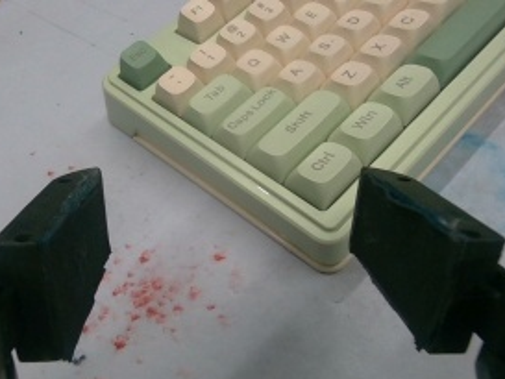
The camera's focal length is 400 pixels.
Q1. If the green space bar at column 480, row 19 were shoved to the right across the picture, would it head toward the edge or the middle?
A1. The edge

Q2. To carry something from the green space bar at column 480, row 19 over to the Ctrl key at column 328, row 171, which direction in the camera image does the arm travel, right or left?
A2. Left

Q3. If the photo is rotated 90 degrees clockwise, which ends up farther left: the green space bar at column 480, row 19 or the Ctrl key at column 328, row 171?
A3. The Ctrl key

